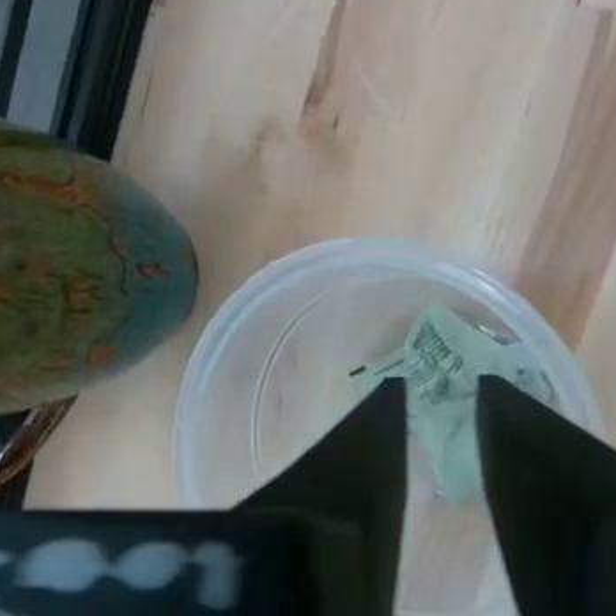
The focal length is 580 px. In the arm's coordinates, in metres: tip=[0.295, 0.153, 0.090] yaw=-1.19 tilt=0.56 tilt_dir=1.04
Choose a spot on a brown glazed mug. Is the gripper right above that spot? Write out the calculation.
Brown glazed mug: pixel (9, 262)
Going straight down, the gripper lands at: (526, 378)
Offset right in the image: about -0.120 m
Offset up in the image: about 0.034 m
Image right, in the arm's axes = (cos(yaw), sin(yaw)) = (cos(-1.19), sin(-1.19)) = (0.372, -0.928)
Image up, in the arm's axes = (-sin(yaw), cos(yaw)) = (0.928, 0.372)
Move = offset right * image right + offset up * image up = -0.120 * (0.372, -0.928) + 0.034 * (0.928, 0.372) = (-0.013, 0.124) m
Goal = tip + move = (0.295, 0.153) + (-0.013, 0.124) = (0.282, 0.277) m
Length of the move = sqrt((-0.013)^2 + 0.124^2) = 0.125 m
Lined up (within 0.02 m)? 0.125 >= 0.02, so no
